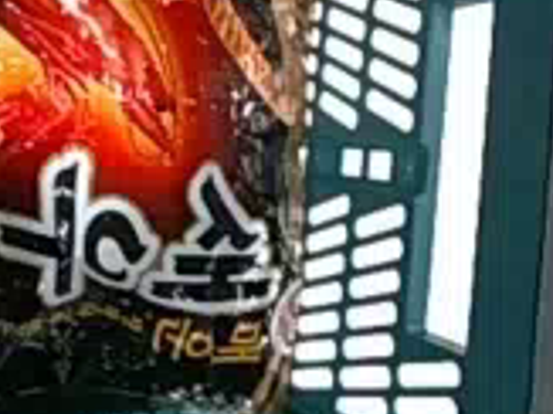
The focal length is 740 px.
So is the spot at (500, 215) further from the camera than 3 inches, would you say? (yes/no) yes
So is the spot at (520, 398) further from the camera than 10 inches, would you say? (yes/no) no
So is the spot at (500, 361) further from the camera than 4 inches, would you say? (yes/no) yes
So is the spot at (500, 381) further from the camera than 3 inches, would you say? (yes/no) yes
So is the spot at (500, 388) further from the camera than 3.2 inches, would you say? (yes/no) yes
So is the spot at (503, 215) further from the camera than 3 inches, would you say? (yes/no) yes
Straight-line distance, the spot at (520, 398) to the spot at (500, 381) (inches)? 0.3 inches
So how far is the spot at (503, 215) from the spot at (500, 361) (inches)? 1.3 inches
